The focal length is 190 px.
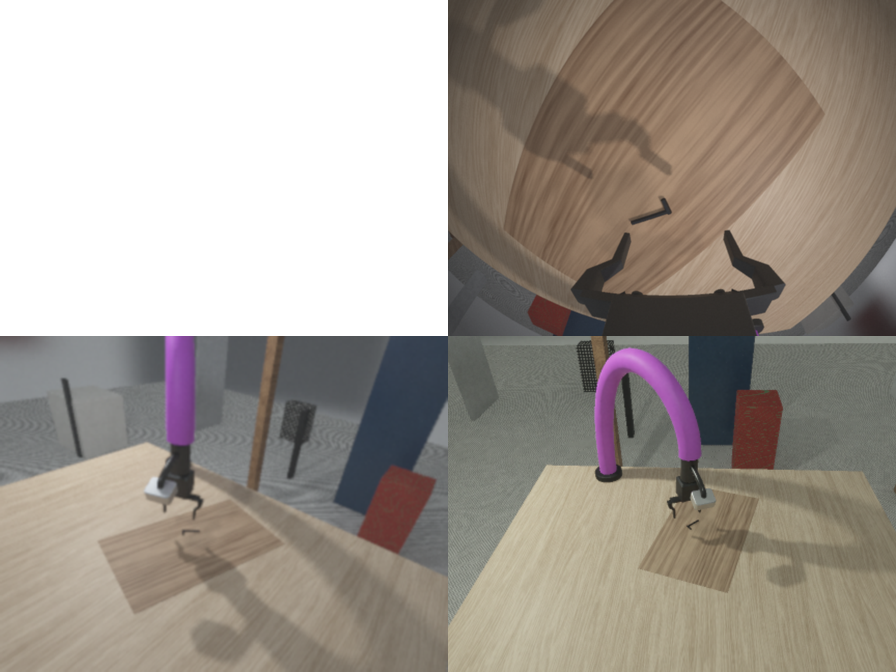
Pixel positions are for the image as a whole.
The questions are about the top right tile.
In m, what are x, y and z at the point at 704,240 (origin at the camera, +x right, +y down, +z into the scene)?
(0.036, 0.080, 0.202)

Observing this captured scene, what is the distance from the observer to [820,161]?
174 mm

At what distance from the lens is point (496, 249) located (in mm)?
216

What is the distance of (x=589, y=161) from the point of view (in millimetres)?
168

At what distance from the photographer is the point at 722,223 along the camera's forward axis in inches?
7.67

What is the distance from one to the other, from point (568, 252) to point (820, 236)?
356 mm

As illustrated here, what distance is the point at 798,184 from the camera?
183 millimetres

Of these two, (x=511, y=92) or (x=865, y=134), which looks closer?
(x=511, y=92)

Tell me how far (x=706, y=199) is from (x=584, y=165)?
122 mm

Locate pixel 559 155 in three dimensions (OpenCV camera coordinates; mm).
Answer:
(-110, -12, 165)

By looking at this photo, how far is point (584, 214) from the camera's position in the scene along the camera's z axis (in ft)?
0.615

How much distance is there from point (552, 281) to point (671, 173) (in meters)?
0.273

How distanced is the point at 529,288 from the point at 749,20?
52.2cm

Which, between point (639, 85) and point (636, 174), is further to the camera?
point (636, 174)

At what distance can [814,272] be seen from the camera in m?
0.248

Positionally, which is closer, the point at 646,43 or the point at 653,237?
the point at 646,43

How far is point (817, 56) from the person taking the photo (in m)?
0.135
